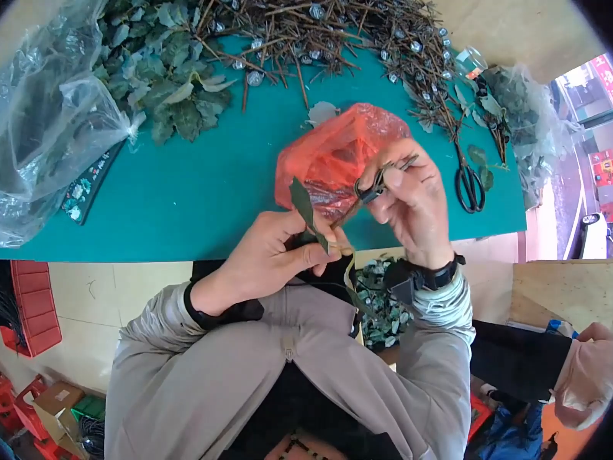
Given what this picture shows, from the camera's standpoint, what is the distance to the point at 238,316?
0.26m

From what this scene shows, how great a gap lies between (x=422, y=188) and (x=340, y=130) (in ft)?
0.64

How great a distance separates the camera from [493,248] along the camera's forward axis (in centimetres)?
139.9

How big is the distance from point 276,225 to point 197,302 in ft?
0.40

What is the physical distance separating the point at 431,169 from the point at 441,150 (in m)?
0.28

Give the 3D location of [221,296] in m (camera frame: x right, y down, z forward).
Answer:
(-0.081, 0.064, 0.209)

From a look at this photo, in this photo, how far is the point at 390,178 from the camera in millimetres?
173

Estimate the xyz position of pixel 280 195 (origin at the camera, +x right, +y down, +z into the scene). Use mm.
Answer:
(-32, -44, 297)

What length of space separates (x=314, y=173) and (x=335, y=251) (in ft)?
0.53

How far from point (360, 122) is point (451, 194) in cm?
22.6

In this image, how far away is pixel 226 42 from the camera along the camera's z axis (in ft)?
1.06

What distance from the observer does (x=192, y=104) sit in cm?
28.8

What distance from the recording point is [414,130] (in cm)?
38.4

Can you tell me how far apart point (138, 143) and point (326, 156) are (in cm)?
27.3

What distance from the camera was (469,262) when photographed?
4.624 feet

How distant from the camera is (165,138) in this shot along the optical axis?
0.930 ft

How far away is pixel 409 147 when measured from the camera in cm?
17.9

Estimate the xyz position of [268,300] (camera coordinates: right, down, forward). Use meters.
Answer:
(-0.059, 0.112, 0.358)
